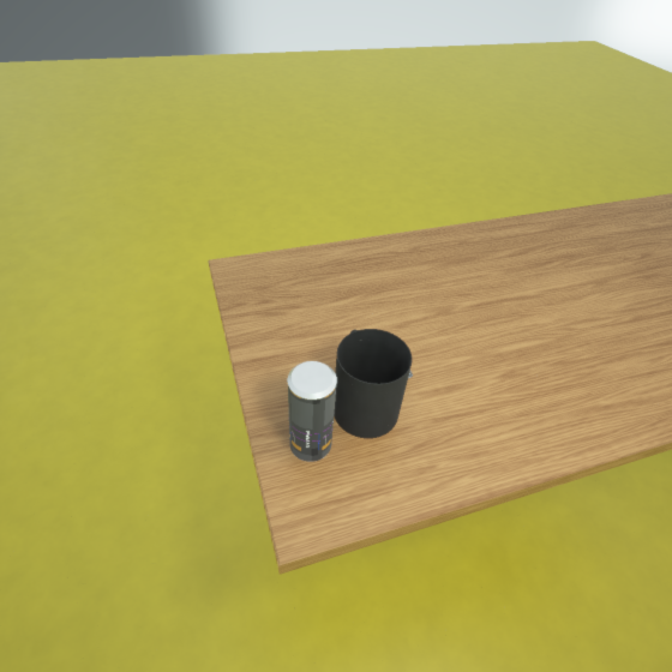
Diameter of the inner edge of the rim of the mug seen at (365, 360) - 9 centimetres
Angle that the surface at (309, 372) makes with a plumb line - 90 degrees
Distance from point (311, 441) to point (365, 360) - 14 centimetres
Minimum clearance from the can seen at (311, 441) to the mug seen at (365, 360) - 2 centimetres
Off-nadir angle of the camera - 45 degrees
